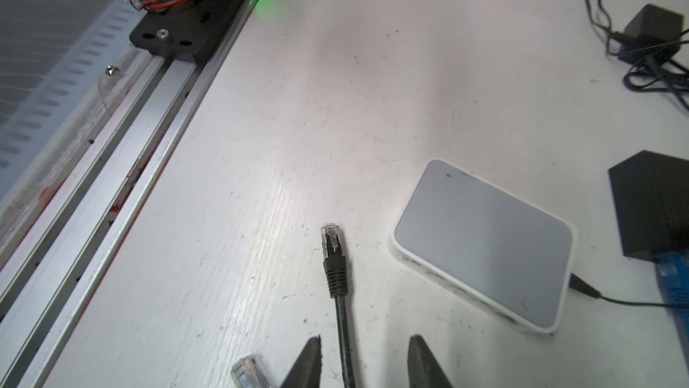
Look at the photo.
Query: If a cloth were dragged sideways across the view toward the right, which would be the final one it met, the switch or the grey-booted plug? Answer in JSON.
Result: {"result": "the switch"}
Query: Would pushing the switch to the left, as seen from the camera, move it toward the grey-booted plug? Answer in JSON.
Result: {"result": "yes"}
